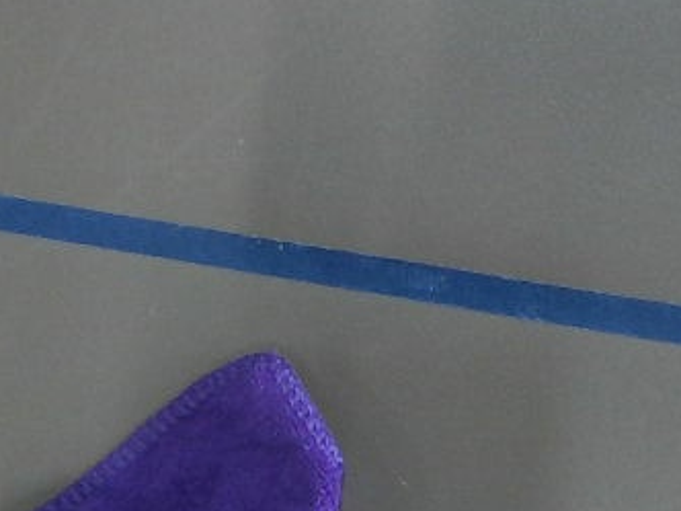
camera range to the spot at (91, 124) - 26.6 cm.
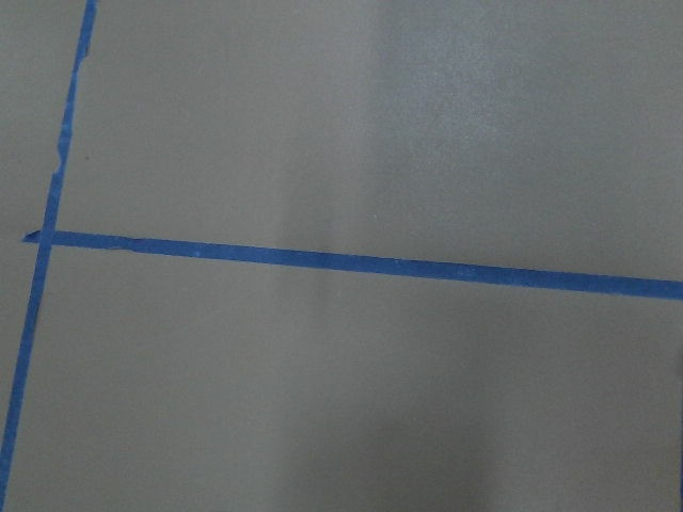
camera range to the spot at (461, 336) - 28.0 cm.
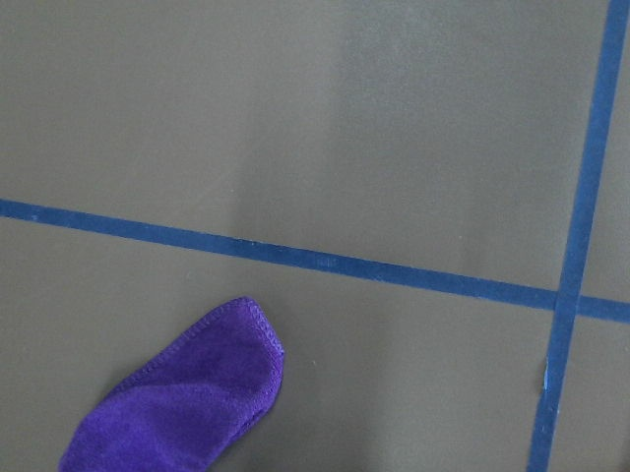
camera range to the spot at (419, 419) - 23.2 cm.
